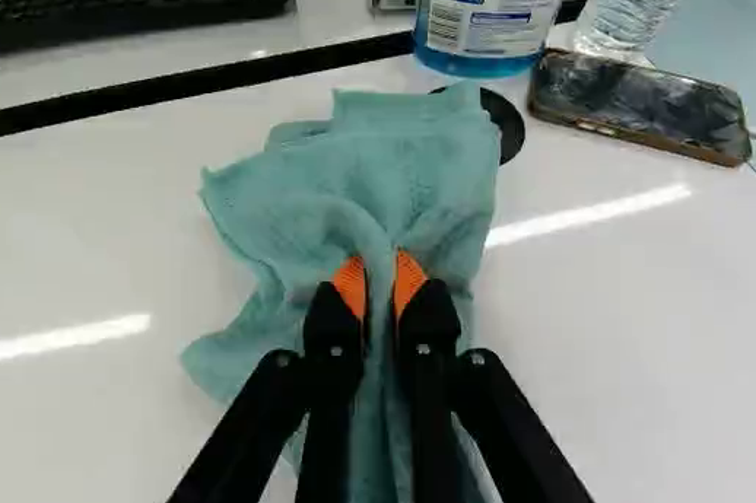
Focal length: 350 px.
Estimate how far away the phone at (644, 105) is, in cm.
26.3
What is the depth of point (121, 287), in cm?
21.5
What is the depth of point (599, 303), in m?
0.209
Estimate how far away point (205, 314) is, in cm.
20.7
